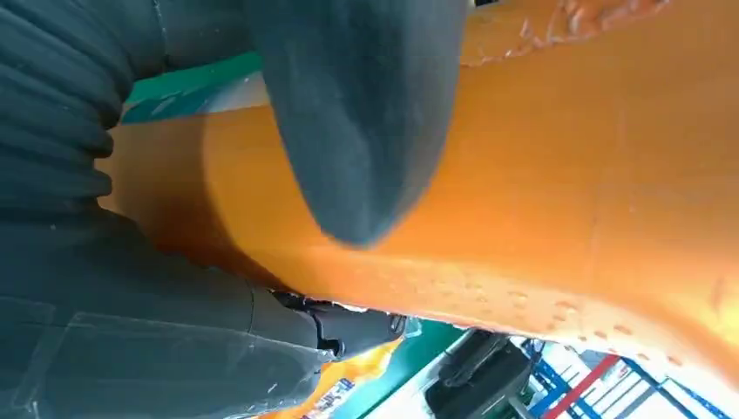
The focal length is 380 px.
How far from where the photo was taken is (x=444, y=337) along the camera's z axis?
751mm

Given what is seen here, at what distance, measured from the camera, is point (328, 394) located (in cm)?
46.4

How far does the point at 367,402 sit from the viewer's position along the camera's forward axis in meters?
0.737
